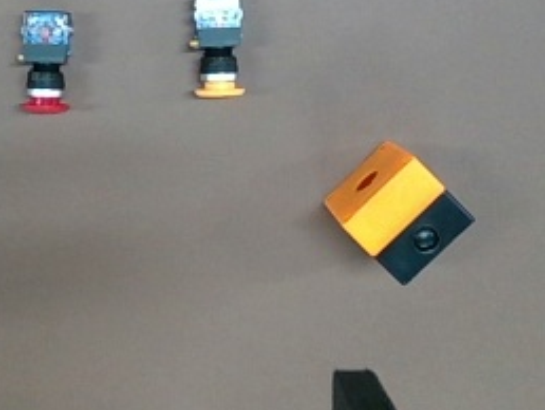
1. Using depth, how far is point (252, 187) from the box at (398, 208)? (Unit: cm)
12.3
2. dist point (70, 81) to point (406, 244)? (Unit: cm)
28.1
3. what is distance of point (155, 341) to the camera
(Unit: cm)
69.2
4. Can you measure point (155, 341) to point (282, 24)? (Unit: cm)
28.0
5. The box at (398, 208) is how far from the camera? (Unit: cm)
60.7
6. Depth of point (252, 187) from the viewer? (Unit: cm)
66.9
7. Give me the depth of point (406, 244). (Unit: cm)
61.5
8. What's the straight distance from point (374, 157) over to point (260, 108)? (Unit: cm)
9.7
